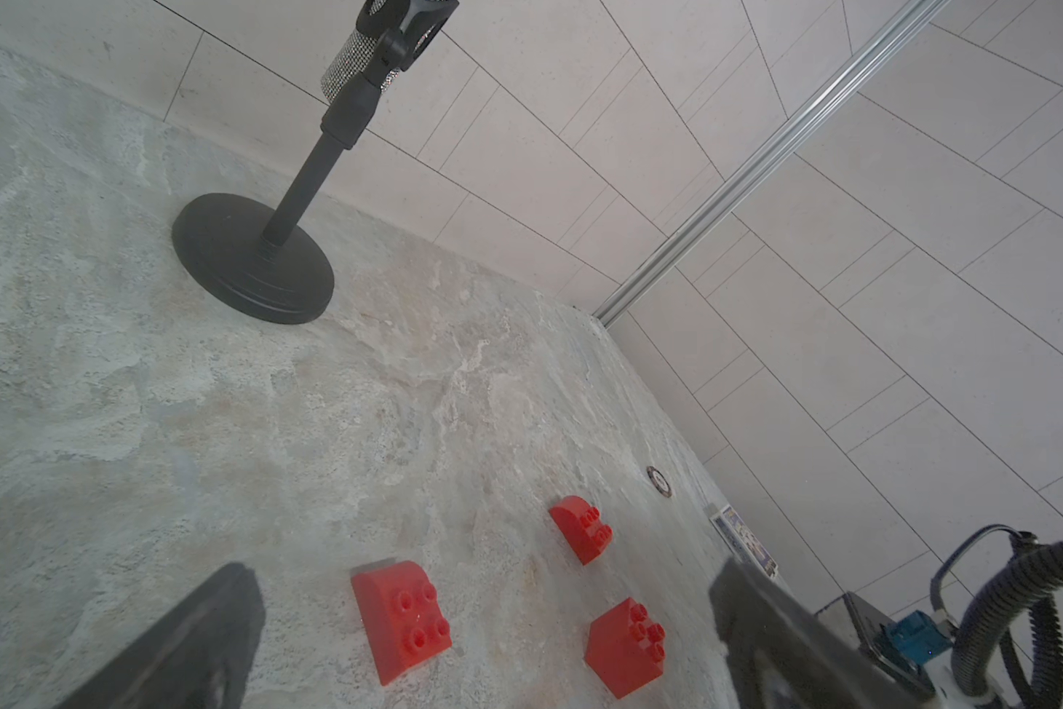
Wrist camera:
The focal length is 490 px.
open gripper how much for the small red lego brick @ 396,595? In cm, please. 3.4 centimetres or so.
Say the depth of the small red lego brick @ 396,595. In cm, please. 22.3 centimetres from the camera.
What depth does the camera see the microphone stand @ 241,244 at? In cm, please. Close to 32.0 centimetres.
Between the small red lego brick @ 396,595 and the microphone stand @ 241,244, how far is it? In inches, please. 8.8 inches or so.
